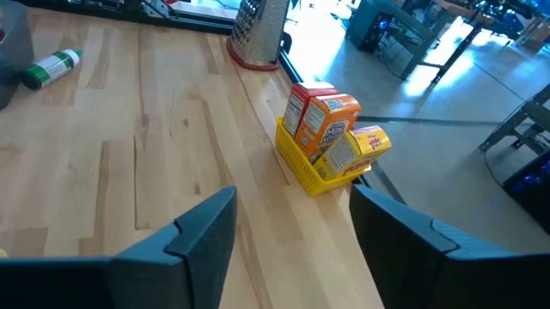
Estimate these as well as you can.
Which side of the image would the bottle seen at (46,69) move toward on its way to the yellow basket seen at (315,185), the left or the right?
right
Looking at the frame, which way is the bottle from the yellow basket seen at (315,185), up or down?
up
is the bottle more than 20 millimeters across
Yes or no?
yes
